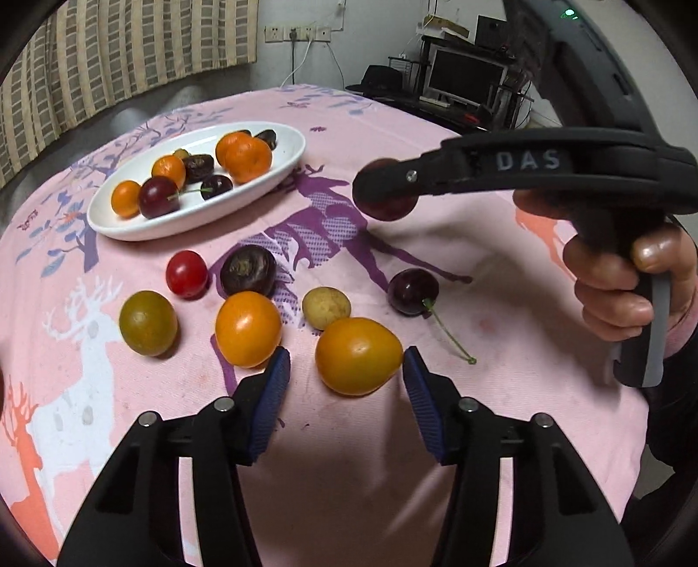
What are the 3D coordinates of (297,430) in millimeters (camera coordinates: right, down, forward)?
(-23, 69, 114)

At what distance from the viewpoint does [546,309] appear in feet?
0.546

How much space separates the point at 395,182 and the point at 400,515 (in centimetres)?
15.4

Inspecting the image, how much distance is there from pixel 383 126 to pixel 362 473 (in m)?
0.445

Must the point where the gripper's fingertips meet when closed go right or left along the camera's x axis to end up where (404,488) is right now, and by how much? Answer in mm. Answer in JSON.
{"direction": "right", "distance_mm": 28}

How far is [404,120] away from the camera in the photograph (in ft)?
1.324

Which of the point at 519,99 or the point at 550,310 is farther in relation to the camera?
the point at 519,99

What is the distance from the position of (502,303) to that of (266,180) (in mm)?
199

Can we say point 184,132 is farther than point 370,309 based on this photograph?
Yes

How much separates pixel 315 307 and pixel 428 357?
6.9 cm

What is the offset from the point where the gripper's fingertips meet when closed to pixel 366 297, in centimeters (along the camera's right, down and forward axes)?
(1.4, -2.8, 4.0)

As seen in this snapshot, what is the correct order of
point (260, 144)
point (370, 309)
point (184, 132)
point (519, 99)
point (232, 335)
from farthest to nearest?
point (519, 99) → point (184, 132) → point (260, 144) → point (370, 309) → point (232, 335)

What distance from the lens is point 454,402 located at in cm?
7.8

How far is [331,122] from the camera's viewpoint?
383 millimetres

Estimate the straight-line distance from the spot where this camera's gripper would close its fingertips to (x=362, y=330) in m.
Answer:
0.021

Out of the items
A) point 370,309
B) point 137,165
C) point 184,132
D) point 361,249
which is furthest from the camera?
point 184,132

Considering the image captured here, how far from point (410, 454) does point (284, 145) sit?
0.324m

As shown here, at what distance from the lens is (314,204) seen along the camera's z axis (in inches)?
8.91

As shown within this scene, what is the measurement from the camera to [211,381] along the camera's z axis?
0.126m

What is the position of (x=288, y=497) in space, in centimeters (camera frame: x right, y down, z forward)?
(-2.6, 9.5, 9.2)

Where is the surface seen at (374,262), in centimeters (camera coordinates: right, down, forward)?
(2.0, -1.8, 19.0)

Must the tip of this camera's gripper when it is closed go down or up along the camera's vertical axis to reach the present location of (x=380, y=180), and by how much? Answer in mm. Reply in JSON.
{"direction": "up", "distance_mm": 86}

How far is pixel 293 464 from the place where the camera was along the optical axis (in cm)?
10.3

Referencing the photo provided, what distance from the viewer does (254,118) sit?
0.405 m

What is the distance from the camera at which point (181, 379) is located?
0.123m

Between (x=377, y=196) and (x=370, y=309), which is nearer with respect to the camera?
(x=377, y=196)

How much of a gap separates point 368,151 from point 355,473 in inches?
13.09
